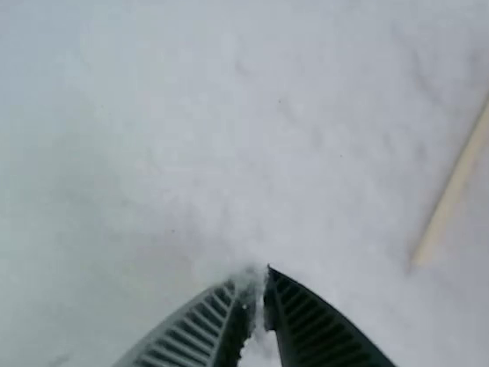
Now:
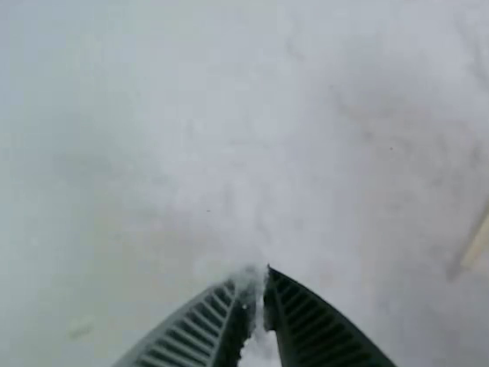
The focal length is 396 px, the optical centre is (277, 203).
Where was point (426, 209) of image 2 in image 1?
[379, 210]
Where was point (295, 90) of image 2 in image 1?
[251, 106]
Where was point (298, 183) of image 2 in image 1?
[260, 194]
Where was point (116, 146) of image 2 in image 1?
[85, 172]
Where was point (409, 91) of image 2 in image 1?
[356, 100]
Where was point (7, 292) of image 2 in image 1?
out of view
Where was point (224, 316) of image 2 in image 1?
on the gripper
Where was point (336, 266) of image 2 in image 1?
[300, 270]
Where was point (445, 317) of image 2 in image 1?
[403, 310]
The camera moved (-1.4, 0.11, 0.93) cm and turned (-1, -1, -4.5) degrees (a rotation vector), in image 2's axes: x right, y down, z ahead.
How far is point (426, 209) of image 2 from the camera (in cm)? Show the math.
In image 1: (379, 210)
Lens distortion: small
Corrected for the turn = (379, 210) rotated by (1, 1, 4.5) degrees = (386, 211)
Parallax in x = 386 - 426 = -40 px
Pixels from centre = 386 - 277 = 109 px
Depth = (focal length * move right - pixels from centre * move ahead) / parallax = (396 * (-1.4) - 109 * 0.93) / (-40) = (-554.4 - 101.37) / (-40) = -655.77 / (-40) = 16.4 cm
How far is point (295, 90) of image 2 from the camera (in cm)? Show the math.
In image 1: (251, 106)
Lens distortion: small
Corrected for the turn = (251, 106) rotated by (1, 1, 4.5) degrees = (266, 97)
Parallax in x = 266 - 295 = -29 px
Pixels from centre = 266 - 277 = -11 px
Depth = (focal length * move right - pixels from centre * move ahead) / parallax = (396 * (-1.4) - (-11) * 0.93) / (-29) = (-554.4 - (-10.23)) / (-29) = -544.17 / (-29) = 18.8 cm
